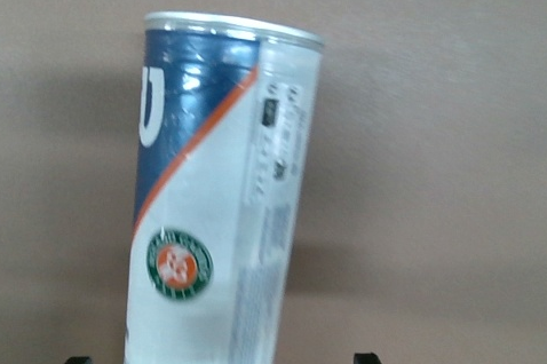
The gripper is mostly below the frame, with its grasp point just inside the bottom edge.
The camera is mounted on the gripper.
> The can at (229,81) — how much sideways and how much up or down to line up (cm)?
0.3 right, then 10.1 up
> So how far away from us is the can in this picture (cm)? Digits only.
15.2
